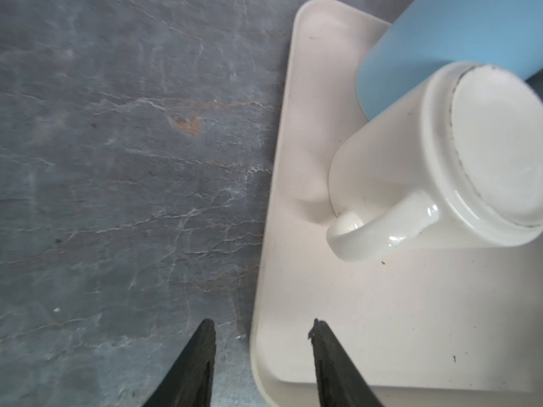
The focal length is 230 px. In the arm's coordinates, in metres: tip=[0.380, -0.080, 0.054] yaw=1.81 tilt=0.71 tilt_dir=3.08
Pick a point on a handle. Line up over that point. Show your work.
Handle: pixel (359, 242)
Spot straight below the gripper: (244, 307)
Error right in the picture: about 0.042 m
Error up in the picture: about 0.035 m
Picture right, in the arm's axes = (cos(yaw), sin(yaw)) = (cos(1.81), sin(1.81)) = (-0.237, 0.972)
Picture up, in the arm's axes = (-sin(yaw), cos(yaw)) = (-0.972, -0.237)
Move = error right * picture right + error up * picture up = 0.042 * (-0.237, 0.972) + 0.035 * (-0.972, -0.237) = (-0.044, 0.033) m
Target = tip + move = (0.380, -0.080) + (-0.044, 0.033) = (0.336, -0.047) m
Length of the move = sqrt((-0.044)^2 + 0.033^2) = 0.055 m
Already lined up (within 0.02 m)? 0.055 >= 0.02, so no
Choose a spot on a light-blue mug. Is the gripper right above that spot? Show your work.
Light-blue mug: pixel (515, 34)
Spot straight below the gripper: (244, 307)
Error right in the picture: about 0.109 m
Error up in the picture: about 0.124 m
Picture right, in the arm's axes = (cos(yaw), sin(yaw)) = (cos(1.81), sin(1.81)) = (-0.237, 0.972)
Picture up, in the arm's axes = (-sin(yaw), cos(yaw)) = (-0.972, -0.237)
Move = error right * picture right + error up * picture up = 0.109 * (-0.237, 0.972) + 0.124 * (-0.972, -0.237) = (-0.146, 0.077) m
Target = tip + move = (0.380, -0.080) + (-0.146, 0.077) = (0.234, -0.003) m
Length of the move = sqrt((-0.146)^2 + 0.077^2) = 0.165 m
Lined up (within 0.02 m)? 0.165 >= 0.02, so no
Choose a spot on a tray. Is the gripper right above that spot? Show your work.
Tray: pixel (456, 327)
Spot straight below the gripper: (244, 307)
Error right in the picture: about 0.161 m
Error up in the picture: about -0.022 m
Picture right, in the arm's axes = (cos(yaw), sin(yaw)) = (cos(1.81), sin(1.81)) = (-0.237, 0.972)
Picture up, in the arm's axes = (-sin(yaw), cos(yaw)) = (-0.972, -0.237)
Move = error right * picture right + error up * picture up = 0.161 * (-0.237, 0.972) + (-0.022) * (-0.972, -0.237) = (-0.017, 0.162) m
Target = tip + move = (0.380, -0.080) + (-0.017, 0.162) = (0.363, 0.082) m
Length of the move = sqrt((-0.017)^2 + 0.162^2) = 0.163 m
Lined up (within 0.02 m)? 0.163 >= 0.02, so no
